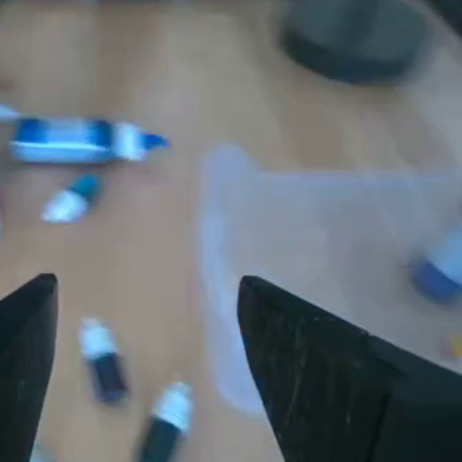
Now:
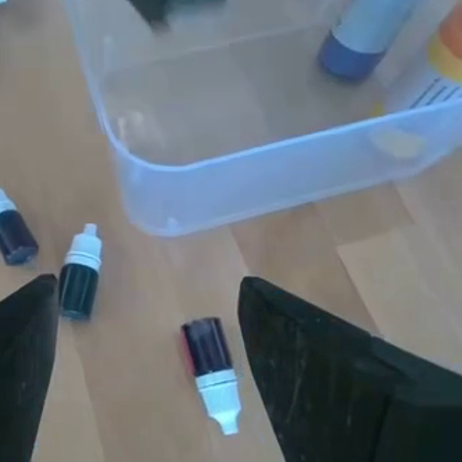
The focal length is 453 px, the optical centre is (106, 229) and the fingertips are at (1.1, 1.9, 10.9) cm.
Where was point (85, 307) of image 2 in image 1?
out of view
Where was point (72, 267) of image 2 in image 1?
[159, 421]
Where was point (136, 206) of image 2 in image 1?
[221, 371]
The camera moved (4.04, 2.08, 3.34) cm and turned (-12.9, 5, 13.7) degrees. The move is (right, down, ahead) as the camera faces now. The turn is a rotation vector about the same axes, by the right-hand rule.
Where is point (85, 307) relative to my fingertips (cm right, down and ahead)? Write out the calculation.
Same point in image 1: out of view, so can't triangulate
Depth ~ 21.2 cm
Right of the camera = (x - centre x) * depth / focal length = (85 - 106) * 21.2 / 453 = -1.0 cm
Down from the camera = (y - centre y) * depth / focal length = (307 - 229) * 21.2 / 453 = 3.7 cm
From the fingertips = (right, down, depth) - fingertips = (-1.0, 3.7, 21.2) - (1.1, 1.9, 10.9) = (-2.1, 1.8, 10.3) cm
Between the fingers? no
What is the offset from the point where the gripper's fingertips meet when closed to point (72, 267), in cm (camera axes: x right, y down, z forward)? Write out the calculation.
Same point in image 1: (159, 421)
Lens distortion: small
With the camera's turn undone = (159, 421) rotated by (12.9, -5, -13.7) degrees = (147, 297)
Parallax in x = 147 - 72 = 75 px
Pixels from centre = 147 - 106 = 41 px
Depth = (focal length * move right - pixels from centre * move ahead) / parallax = (453 * 4.04 - 41 * 3.34) / 75 = (1830.12 - 136.94) / 75 = 1693.18 / 75 = 22.6 cm
Right of the camera = (x - centre x) * depth / focal length = (72 - 106) * 22.6 / 453 = -1.7 cm
Down from the camera = (y - centre y) * depth / focal length = (267 - 229) * 22.6 / 453 = 1.9 cm
From the fingertips = (right, down, depth) - fingertips = (-1.7, 1.9, 22.6) - (1.1, 1.9, 10.9) = (-2.8, 0.0, 11.7) cm
Between the fingers? no
